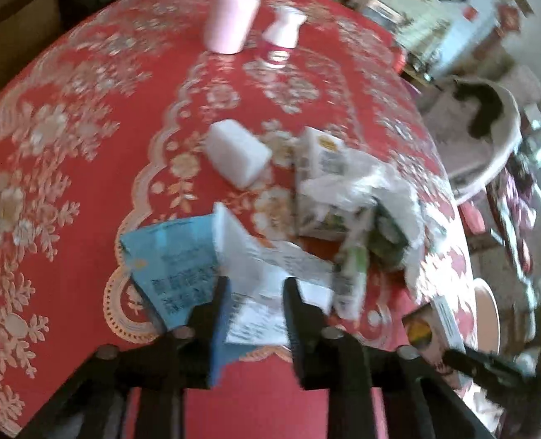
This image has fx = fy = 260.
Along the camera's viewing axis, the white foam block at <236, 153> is 212 millimeters out.
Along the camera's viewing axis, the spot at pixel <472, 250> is 1329 millimeters out.
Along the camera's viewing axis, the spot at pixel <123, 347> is 148 millimeters out.
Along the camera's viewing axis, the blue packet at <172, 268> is 166 millimeters out.
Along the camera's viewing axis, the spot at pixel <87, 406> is 42 millimeters out.
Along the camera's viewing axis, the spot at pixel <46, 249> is 149 millimeters out.
